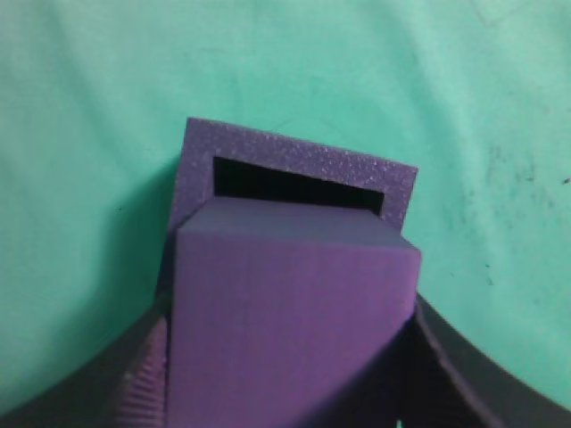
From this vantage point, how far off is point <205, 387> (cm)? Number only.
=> 9.8
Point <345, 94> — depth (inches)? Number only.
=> 8.8
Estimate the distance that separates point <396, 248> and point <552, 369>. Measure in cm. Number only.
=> 20.2
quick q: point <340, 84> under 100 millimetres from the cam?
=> No
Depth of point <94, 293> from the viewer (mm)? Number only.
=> 243
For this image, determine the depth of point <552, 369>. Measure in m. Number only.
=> 0.239
